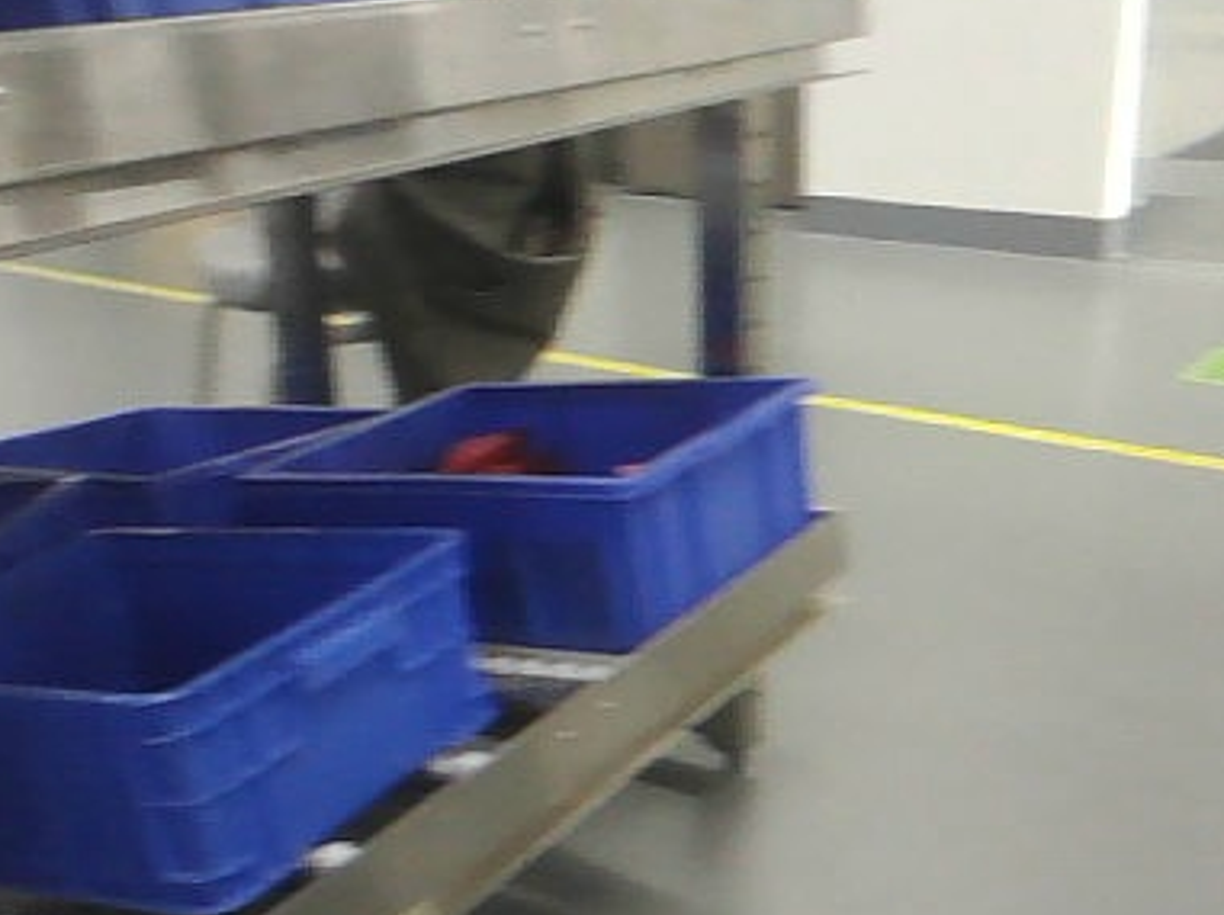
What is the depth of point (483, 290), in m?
2.47
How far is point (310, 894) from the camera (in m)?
1.07
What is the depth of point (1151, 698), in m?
2.03
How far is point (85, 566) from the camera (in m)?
1.40
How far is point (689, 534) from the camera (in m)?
1.38
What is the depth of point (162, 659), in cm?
145.3
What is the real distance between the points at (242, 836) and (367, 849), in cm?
9.4
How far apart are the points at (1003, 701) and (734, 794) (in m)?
0.37
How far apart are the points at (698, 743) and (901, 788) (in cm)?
50.5
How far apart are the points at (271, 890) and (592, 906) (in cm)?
61.5
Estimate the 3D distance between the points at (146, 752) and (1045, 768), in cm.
110.8
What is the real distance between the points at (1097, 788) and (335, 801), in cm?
99.5
